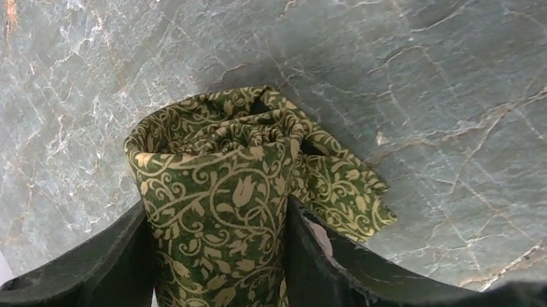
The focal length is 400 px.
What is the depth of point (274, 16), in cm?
14.5
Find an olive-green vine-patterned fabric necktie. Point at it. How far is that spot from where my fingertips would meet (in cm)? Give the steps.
Where the fingertips would meet: pixel (219, 204), depth ≈ 14.9 cm
Olive-green vine-patterned fabric necktie: pixel (244, 124), depth ≈ 14.8 cm
Forward = object depth - fingertip depth = 14.8 - 14.9 = -0.1 cm
Right of the fingertips ≈ 0.9 cm
Down from the fingertips ≈ -2.9 cm
Distance = √(forward² + right² + down²) = √((-0.1)² + 0.9² + (-2.9)²) = 3.0 cm
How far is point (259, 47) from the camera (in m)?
0.153
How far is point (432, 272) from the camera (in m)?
0.147
